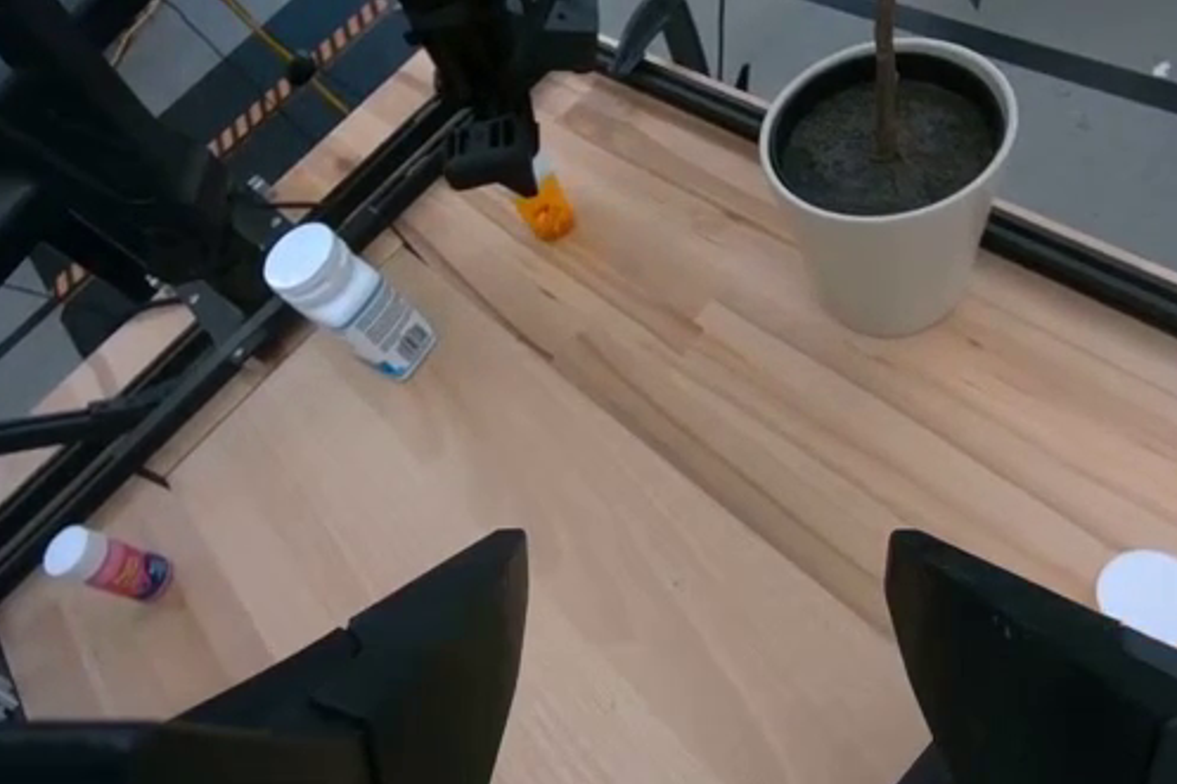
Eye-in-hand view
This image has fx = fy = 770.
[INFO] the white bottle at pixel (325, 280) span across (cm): 4
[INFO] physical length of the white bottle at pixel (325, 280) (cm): 9
